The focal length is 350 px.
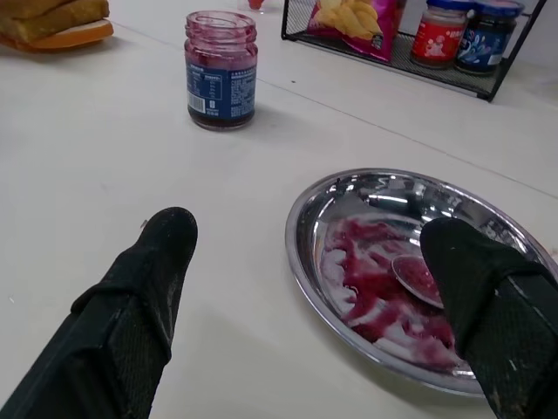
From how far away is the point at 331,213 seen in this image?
0.691 ft

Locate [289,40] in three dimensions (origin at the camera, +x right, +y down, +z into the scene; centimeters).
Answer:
(2.3, -25.5, 51.5)

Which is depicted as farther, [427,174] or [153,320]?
[427,174]

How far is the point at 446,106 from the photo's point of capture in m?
0.388

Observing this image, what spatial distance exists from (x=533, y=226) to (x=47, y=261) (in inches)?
11.95

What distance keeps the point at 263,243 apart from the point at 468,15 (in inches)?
17.64

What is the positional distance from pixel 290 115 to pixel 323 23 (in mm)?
248

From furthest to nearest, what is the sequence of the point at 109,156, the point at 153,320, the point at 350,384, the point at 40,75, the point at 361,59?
the point at 361,59 → the point at 40,75 → the point at 109,156 → the point at 350,384 → the point at 153,320

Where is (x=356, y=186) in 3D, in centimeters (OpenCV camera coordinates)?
(5.3, -1.5, 22.2)

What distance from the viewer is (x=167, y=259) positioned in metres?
0.079

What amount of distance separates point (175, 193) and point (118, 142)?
0.078 meters

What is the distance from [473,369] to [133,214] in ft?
0.597

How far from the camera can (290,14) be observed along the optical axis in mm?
520

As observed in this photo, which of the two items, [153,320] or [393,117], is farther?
[393,117]

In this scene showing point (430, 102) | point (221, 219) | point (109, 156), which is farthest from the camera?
point (430, 102)

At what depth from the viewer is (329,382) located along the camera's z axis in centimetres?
14.3

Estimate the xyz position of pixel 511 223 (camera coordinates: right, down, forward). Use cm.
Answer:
(13.4, 0.8, 19.2)

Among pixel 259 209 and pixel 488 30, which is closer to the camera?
pixel 259 209

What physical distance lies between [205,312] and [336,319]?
61 mm

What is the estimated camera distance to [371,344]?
0.150m

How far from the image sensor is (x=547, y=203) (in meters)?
0.262

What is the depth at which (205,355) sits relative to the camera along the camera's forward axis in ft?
0.481

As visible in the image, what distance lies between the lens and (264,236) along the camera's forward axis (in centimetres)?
20.2
